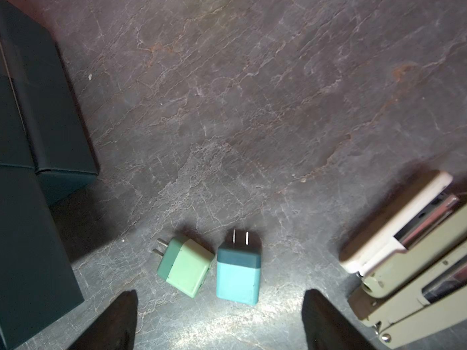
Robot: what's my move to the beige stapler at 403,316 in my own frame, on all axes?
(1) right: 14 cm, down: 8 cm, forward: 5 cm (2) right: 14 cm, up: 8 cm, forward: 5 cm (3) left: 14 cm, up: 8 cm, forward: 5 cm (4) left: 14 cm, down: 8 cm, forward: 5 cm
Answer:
1
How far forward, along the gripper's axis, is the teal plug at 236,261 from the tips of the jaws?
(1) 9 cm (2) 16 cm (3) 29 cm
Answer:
1
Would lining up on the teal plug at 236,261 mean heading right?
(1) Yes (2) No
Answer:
1
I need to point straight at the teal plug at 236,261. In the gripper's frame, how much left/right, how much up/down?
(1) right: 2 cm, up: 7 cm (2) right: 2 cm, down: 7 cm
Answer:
2
